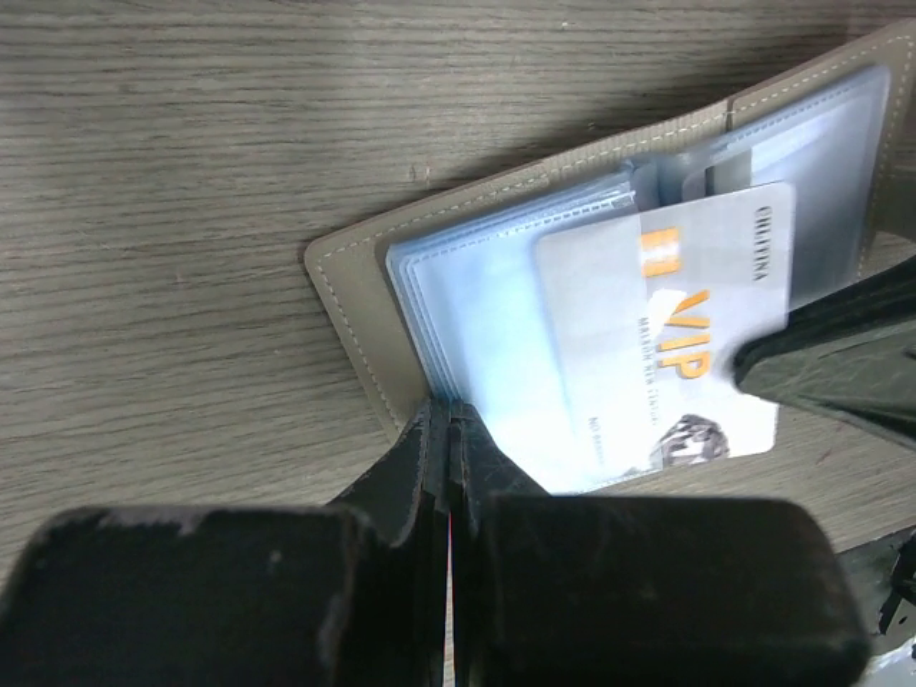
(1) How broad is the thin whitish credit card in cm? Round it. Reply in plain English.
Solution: 6 cm
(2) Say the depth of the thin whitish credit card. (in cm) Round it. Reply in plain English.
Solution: Estimated at 13 cm.
